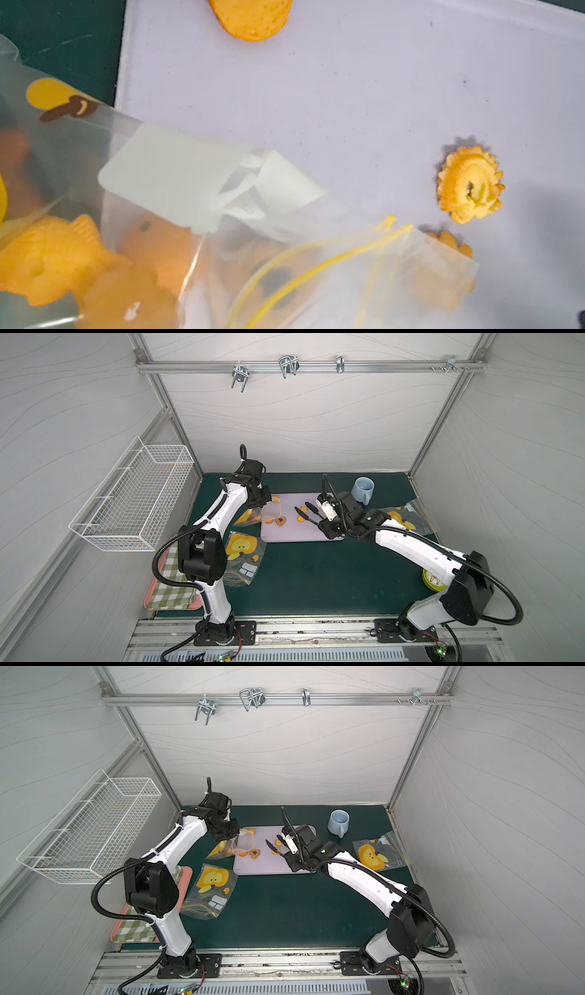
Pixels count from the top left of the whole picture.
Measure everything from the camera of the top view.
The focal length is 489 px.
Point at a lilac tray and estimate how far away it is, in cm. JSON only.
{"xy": [559, 111], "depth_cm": 28.4}
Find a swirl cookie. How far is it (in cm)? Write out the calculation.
Location: (469, 185)
Edges: (464, 145), (476, 218)
Span in the image = √((476 - 464)² + (218 - 145)²) = 74 px
Physical span ≈ 3.8 cm
Depth = focal length · physical span / span in the image = 489 · 3.8 / 74 = 25.1 cm
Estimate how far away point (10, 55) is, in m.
0.214
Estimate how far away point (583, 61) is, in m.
0.285
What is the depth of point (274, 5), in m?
0.233
